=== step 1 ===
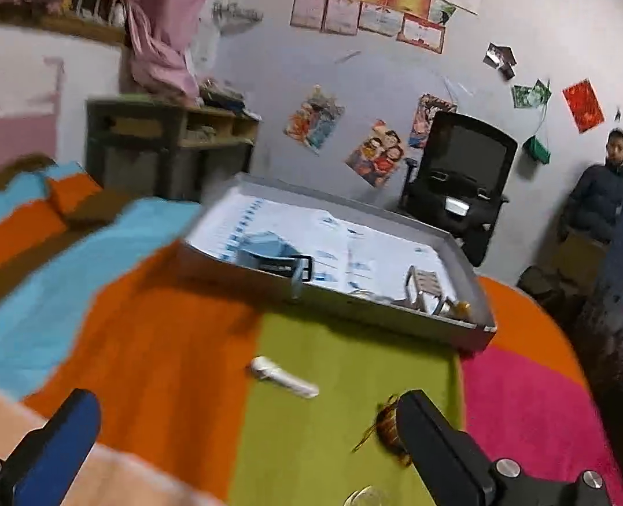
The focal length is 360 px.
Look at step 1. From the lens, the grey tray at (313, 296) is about 327 mm away.
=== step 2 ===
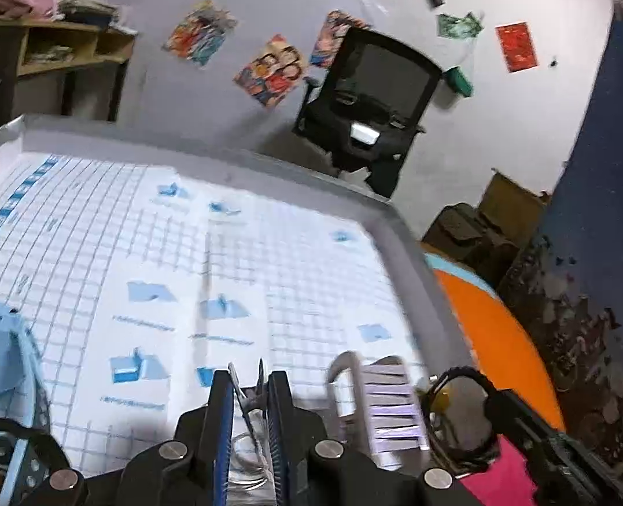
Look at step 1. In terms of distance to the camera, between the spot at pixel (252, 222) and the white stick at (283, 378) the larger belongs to the spot at pixel (252, 222).
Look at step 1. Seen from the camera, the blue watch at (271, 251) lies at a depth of 336 mm.
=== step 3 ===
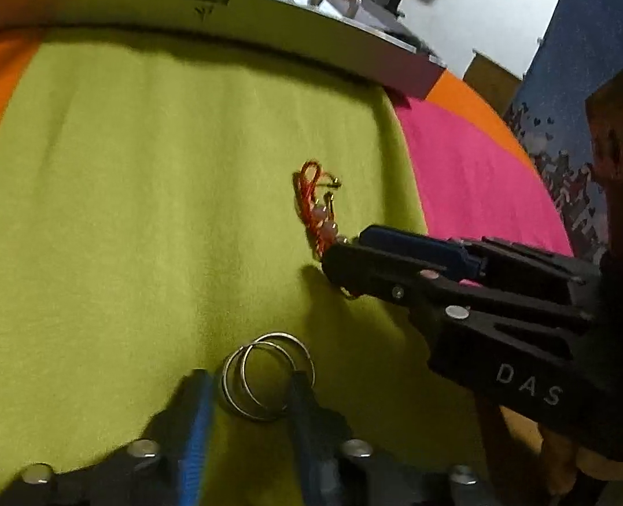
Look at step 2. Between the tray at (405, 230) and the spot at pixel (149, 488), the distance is 287 mm.
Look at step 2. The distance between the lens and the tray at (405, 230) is 309 mm.
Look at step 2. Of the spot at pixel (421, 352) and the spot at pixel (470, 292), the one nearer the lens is the spot at pixel (421, 352).
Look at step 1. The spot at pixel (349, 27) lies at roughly 1894 mm from the camera.
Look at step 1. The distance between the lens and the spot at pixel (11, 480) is 43 mm.
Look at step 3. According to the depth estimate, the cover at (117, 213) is 104 mm from the camera.
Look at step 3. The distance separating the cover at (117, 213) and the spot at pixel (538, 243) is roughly 328 mm.
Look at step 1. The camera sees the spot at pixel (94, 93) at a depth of 1016 mm.
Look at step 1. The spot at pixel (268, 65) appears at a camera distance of 2014 mm.
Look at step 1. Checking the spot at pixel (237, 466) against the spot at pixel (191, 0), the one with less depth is the spot at pixel (237, 466).
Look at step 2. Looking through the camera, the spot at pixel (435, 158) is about 2154 mm away.
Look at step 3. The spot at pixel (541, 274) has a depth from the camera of 128 mm.
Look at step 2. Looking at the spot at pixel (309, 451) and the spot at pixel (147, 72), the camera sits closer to the spot at pixel (309, 451).
